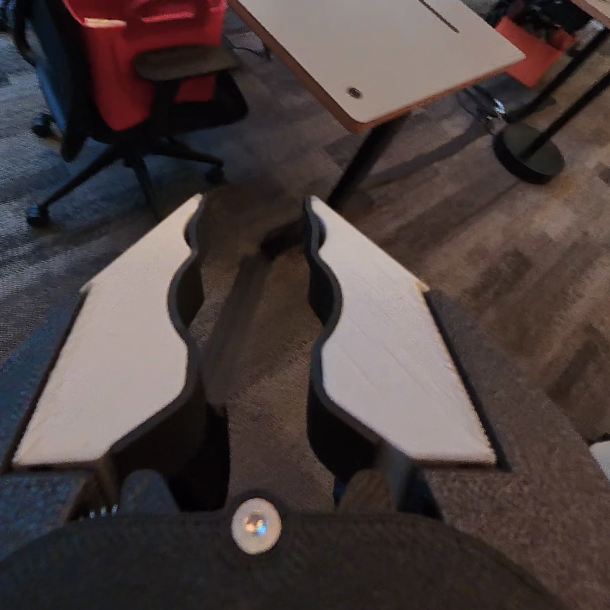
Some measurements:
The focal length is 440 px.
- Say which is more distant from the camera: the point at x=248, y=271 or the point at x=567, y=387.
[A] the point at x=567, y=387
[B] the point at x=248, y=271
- A
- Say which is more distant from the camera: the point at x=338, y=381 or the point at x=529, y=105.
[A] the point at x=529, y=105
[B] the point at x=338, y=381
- A
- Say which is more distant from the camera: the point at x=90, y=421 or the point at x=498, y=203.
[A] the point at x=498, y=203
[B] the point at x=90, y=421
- A
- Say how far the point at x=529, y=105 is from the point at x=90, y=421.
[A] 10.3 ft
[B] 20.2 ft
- A
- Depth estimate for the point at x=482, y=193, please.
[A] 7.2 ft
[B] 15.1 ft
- A
